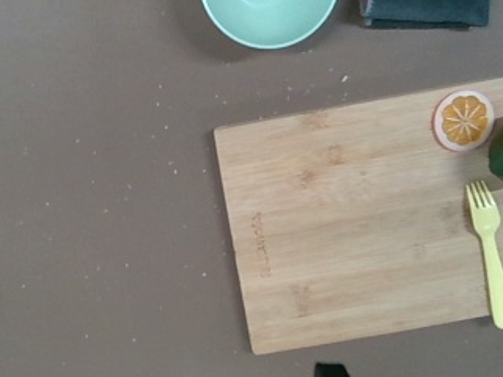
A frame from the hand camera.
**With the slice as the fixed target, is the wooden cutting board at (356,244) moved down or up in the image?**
up

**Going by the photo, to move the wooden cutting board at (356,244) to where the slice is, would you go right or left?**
right

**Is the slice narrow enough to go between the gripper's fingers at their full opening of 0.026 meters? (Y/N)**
N

